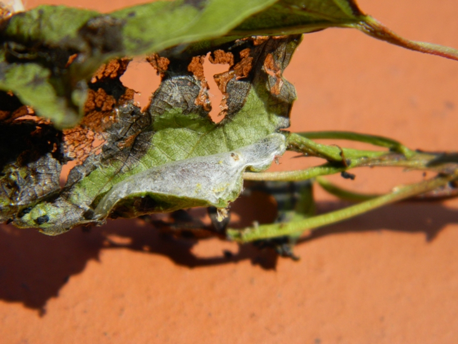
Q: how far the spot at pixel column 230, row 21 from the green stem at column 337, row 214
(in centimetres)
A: 4
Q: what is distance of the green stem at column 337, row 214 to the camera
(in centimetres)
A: 8
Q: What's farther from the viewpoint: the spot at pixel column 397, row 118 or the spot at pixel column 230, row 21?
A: spot at pixel column 397, row 118
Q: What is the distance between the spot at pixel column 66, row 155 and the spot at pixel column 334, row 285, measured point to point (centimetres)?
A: 4
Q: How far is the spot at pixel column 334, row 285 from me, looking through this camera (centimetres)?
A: 8
